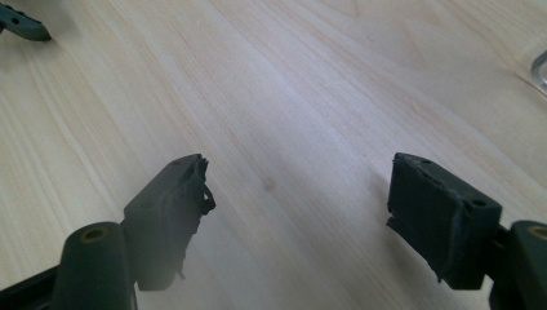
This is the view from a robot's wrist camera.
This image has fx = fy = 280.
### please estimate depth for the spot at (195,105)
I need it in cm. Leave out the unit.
14.4

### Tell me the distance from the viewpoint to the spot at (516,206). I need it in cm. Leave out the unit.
10.6

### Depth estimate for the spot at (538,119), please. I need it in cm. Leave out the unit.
11.2

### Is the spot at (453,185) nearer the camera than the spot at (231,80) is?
yes

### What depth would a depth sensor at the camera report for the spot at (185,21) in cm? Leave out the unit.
15.8

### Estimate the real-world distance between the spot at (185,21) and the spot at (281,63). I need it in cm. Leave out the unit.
6.5

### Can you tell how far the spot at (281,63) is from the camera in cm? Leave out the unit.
14.0

